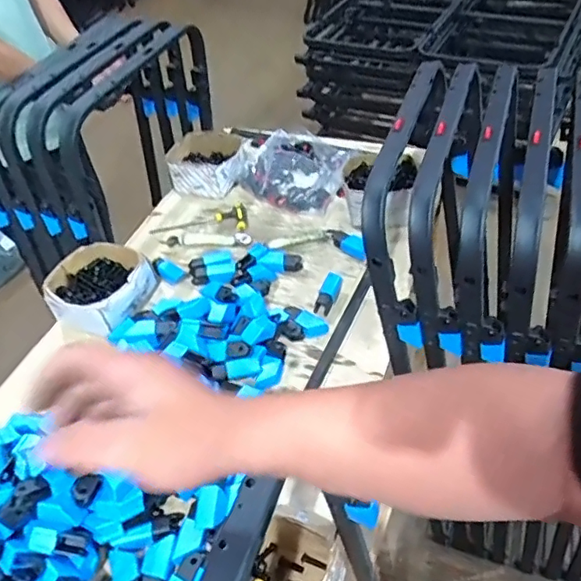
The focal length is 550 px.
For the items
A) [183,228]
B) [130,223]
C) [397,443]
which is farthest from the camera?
[130,223]

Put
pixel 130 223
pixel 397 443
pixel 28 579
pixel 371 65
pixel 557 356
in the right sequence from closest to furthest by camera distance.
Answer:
pixel 397 443 < pixel 28 579 < pixel 557 356 < pixel 130 223 < pixel 371 65

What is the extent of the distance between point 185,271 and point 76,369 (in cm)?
74.8

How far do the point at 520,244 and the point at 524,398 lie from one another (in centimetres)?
37.0

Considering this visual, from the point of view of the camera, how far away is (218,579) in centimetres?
40.8

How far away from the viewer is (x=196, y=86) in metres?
1.42

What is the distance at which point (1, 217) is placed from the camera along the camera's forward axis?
1212 millimetres

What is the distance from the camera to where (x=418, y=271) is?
746 millimetres

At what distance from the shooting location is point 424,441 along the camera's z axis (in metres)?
0.34

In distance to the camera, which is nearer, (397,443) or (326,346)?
(397,443)

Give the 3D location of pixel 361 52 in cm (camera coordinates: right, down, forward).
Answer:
(31.0, -102.8, 238.2)

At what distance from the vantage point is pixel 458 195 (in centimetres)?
122.5

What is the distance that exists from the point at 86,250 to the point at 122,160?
89.4 cm

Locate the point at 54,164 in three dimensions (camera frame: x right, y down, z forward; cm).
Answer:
(-43.9, -23.6, 106.8)

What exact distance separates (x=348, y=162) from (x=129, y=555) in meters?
0.87

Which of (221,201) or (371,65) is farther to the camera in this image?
(371,65)

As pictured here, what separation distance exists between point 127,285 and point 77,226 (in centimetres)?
21.0

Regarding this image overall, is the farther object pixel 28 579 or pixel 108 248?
pixel 108 248

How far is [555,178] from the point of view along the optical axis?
0.98m

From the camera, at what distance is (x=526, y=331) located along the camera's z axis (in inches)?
28.54

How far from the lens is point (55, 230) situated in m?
1.17

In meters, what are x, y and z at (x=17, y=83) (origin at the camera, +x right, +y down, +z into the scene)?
(-0.528, -0.404, 1.119)

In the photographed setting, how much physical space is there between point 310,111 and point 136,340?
201.4cm
